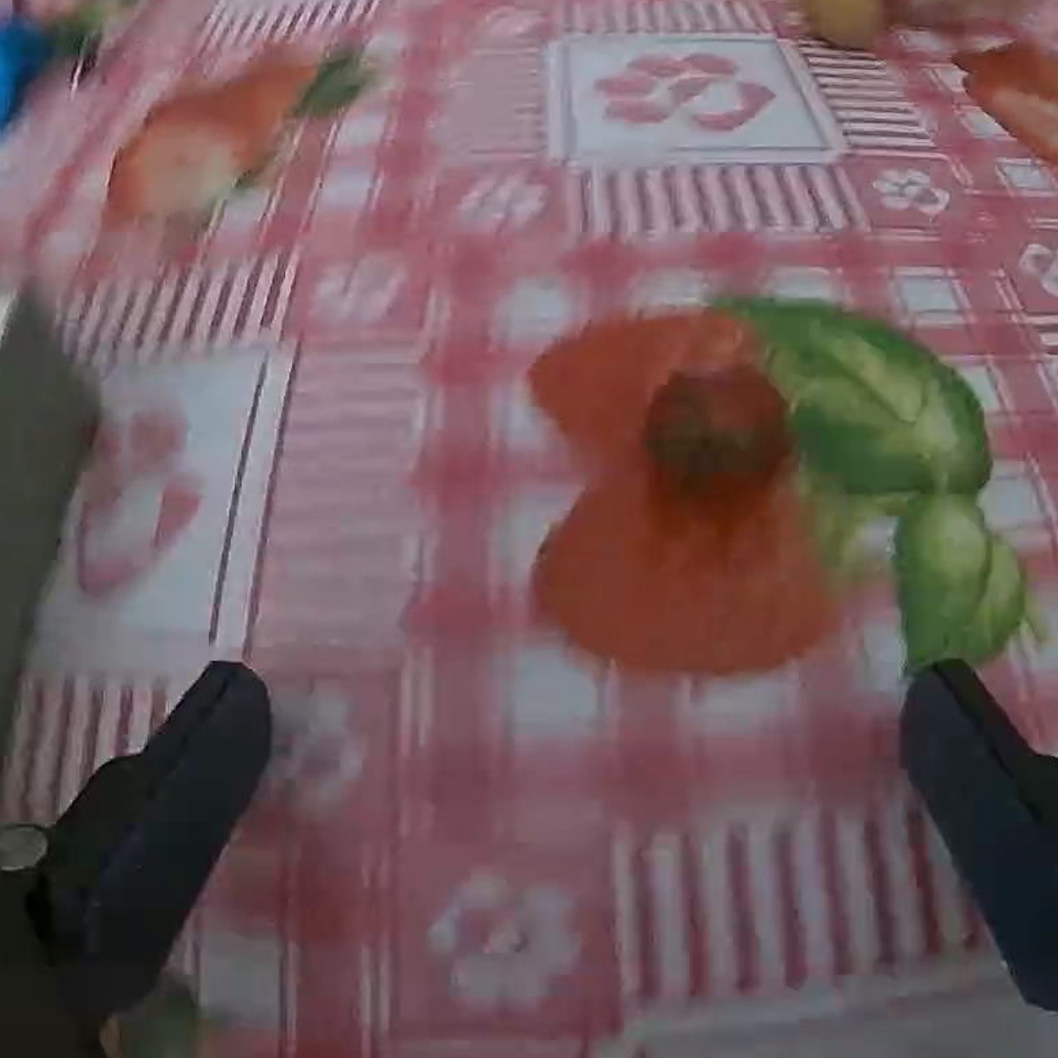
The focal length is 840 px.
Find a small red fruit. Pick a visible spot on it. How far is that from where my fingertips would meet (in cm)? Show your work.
Where the fingertips would meet: pixel (579, 660), depth: about 13.1 cm
Small red fruit: pixel (720, 425), depth: about 13.3 cm
Ahead = object depth - fingertip depth = 13.3 - 13.1 = 0.2 cm
Right of the fingertips: about 2.2 cm
Down from the fingertips: about -3.7 cm
Total distance = sqrt(ahead^2 + right^2 + down^2) = sqrt(0.2^2 + 2.2^2 + (-3.7)^2) = 4.3 cm
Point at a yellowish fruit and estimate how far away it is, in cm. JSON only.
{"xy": [840, 2], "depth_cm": 21.8}
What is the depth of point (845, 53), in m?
0.228
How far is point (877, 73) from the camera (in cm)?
22.1
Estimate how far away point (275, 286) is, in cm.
17.2
